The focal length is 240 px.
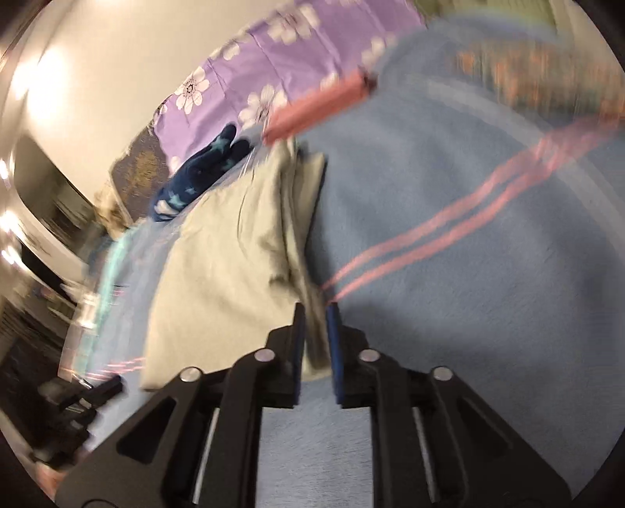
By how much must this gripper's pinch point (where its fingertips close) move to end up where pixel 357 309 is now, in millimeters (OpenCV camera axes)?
(25, -1, 5)

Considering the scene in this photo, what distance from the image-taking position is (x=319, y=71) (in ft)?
2.603

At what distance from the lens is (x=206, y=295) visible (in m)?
0.189

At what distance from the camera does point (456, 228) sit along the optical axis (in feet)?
0.401

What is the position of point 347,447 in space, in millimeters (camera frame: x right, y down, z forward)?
(17, 97, 86)

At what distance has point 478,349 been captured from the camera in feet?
0.271

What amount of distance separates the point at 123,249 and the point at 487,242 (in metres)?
1.045

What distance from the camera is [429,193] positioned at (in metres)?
0.145

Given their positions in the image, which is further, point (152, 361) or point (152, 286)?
point (152, 286)

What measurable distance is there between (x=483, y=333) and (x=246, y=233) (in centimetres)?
17.8

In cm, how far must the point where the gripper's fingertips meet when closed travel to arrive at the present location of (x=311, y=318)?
0.3

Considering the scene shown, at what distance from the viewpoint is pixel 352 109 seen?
0.977ft

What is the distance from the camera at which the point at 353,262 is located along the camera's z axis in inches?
6.09

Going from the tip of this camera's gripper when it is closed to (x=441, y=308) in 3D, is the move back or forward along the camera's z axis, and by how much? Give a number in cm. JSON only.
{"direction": "back", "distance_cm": 2.3}

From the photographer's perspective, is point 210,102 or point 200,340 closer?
point 200,340

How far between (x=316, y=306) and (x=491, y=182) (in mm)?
134

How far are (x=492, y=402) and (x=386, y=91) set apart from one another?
350 millimetres

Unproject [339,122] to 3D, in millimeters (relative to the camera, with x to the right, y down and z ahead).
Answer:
(35, -168, 291)

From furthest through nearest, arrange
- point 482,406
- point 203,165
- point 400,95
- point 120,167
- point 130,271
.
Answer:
point 120,167, point 130,271, point 203,165, point 400,95, point 482,406

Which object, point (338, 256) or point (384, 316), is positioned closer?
point (384, 316)

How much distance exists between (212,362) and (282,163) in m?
0.184

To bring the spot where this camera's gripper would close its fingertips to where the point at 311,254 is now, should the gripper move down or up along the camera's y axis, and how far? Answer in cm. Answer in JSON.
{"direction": "up", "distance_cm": 3.1}

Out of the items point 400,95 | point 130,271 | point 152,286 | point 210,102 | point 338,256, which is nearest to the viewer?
point 338,256

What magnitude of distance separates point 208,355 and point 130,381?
0.210 m

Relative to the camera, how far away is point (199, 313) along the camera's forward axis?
0.180 metres

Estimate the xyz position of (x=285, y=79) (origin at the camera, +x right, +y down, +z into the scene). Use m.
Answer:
(-0.117, -0.705, 0.829)

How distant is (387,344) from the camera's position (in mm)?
112
